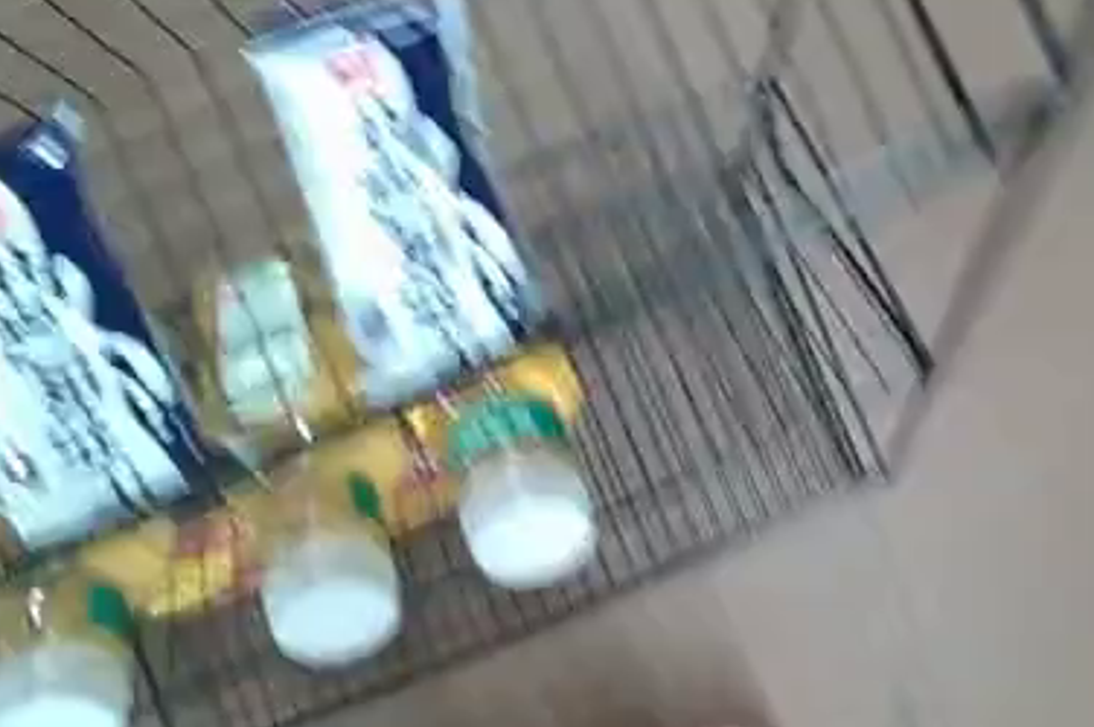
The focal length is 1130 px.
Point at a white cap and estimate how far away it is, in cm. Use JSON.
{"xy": [528, 510], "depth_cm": 34.5}
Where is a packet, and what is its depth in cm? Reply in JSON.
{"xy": [30, 321], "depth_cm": 23.5}
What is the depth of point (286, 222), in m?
0.607
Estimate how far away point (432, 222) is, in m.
0.251
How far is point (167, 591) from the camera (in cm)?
39.5
